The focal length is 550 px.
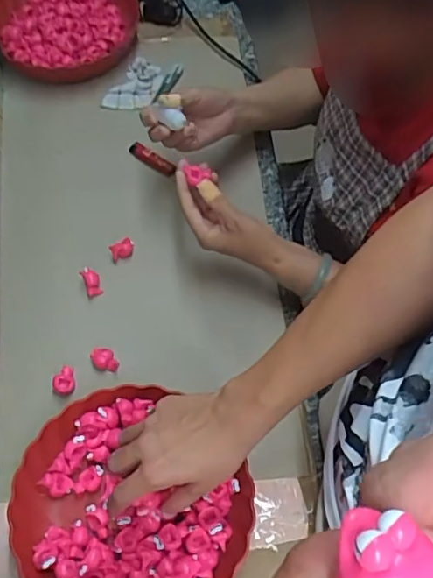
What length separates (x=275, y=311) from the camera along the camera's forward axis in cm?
72.0

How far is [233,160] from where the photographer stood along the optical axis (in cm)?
83.2

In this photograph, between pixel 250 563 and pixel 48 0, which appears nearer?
pixel 250 563

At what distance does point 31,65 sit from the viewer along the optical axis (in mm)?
849

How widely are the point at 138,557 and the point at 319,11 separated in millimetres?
538

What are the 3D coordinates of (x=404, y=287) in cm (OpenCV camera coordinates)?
(13.4, 0.0, 39.4)

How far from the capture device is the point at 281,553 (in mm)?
564

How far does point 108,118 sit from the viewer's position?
85.1 centimetres

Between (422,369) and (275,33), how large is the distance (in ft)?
1.022

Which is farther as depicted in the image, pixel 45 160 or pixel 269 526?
pixel 45 160

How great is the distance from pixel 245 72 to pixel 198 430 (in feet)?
2.148

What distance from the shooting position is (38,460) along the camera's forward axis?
1.884 feet

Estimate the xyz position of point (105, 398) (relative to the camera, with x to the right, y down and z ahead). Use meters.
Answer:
(-0.124, 0.122, 0.601)

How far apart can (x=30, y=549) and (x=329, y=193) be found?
0.542 metres

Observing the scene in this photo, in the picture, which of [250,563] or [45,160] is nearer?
[250,563]

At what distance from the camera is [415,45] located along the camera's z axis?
21.07 inches

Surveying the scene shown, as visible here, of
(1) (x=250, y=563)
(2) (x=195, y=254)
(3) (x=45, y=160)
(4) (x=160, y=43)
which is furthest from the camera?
(4) (x=160, y=43)

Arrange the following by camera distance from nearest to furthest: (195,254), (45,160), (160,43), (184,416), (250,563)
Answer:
(184,416)
(250,563)
(195,254)
(45,160)
(160,43)

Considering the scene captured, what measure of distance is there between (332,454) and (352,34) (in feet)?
1.258

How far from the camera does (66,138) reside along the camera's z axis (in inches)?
32.87

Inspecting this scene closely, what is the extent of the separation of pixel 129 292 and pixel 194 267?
9.2 cm

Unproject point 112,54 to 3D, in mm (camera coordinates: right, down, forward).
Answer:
(-162, -362, 883)

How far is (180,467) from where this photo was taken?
447mm
